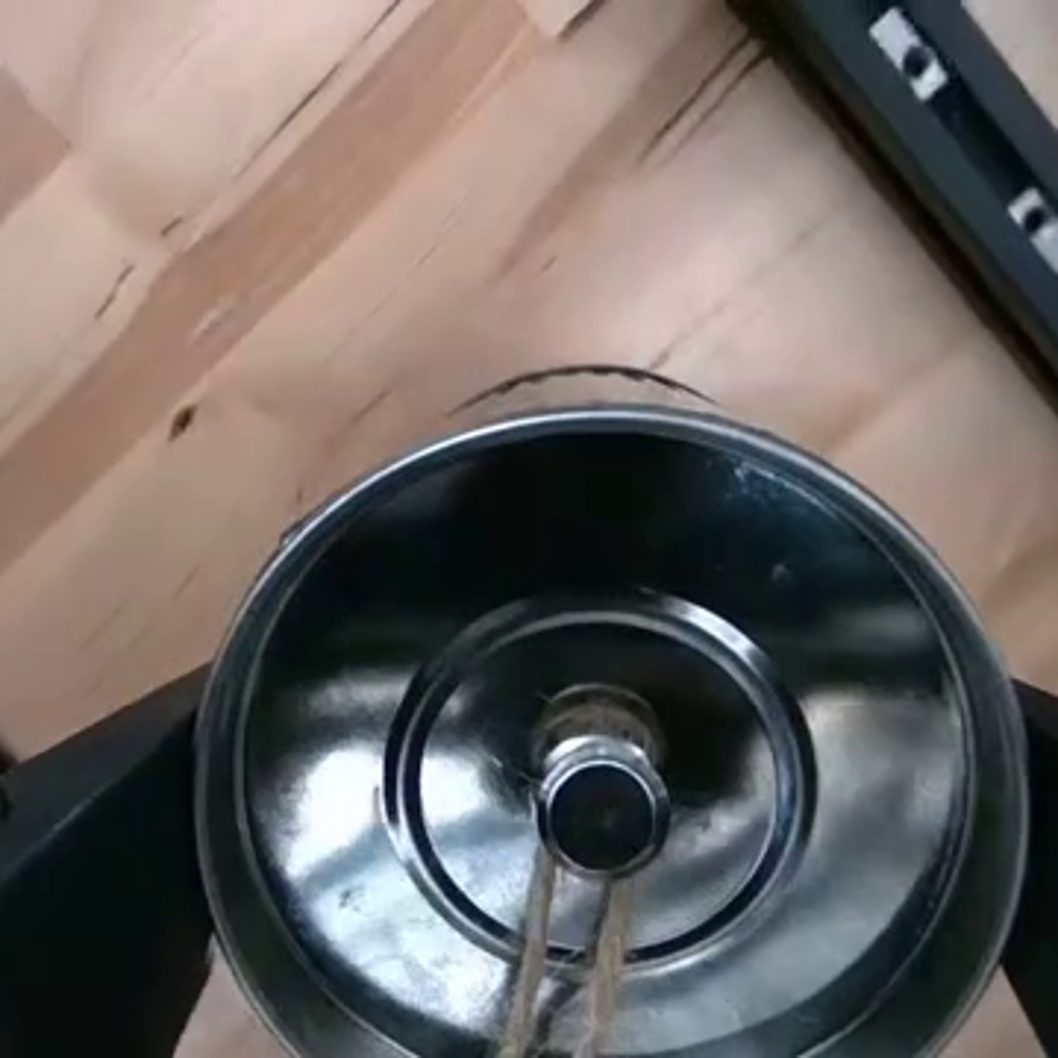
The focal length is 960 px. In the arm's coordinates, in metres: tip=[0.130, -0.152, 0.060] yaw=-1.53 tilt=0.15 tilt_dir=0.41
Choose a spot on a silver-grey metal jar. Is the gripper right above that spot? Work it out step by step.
Silver-grey metal jar: at (603, 545)
Spot straight below the gripper: (598, 693)
Error right in the image ≈ -0.001 m
Error up in the image ≈ 0.023 m
Image right, in the arm's axes = (cos(yaw), sin(yaw)) = (cos(-1.53), sin(-1.53)) = (0.041, -0.999)
Image up, in the arm's axes = (-sin(yaw), cos(yaw)) = (0.999, 0.041)
Move = error right × image right + error up × image up = -0.001 × (0.041, -0.999) + 0.023 × (0.999, 0.041) = (0.023, 0.002) m
Target = tip + move = (0.130, -0.152) + (0.023, 0.002) = (0.153, -0.150) m
Distance to move = √(0.023² + 0.002²) = 0.023 m
Lined up (within 0.02 m)? 0.023 ≥ 0.02, so no
